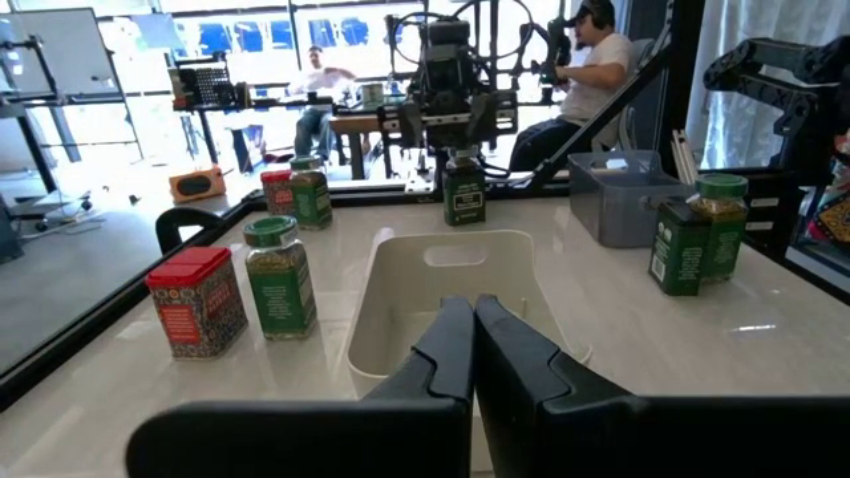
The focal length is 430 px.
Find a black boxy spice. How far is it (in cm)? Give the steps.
Position in the image: (683, 226)
Edge pixels: (670, 293), (687, 205)
Size in pixels = √((687 - 670)² + (293 - 205)²) = 90 px
True size ≈ 9.4 cm
Depth = focal length · true size / size in pixels = 430 · 9.4 / 90 = 44.9 cm
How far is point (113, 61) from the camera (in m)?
3.091
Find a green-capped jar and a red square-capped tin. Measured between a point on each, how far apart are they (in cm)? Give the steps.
Green-capped jar: at (275, 263), depth ≈ 37.3 cm
Red square-capped tin: at (193, 284), depth ≈ 36.3 cm
Gap in the image plane ≈ 6.9 cm
Depth gap = 37.3 - 36.3 = 1.0 cm
Straight-line distance = √(gap in the image plane² + depth gap²) = √(6.9² + 1.0²) = 7.0 cm
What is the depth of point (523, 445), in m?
0.064
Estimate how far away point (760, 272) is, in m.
0.488
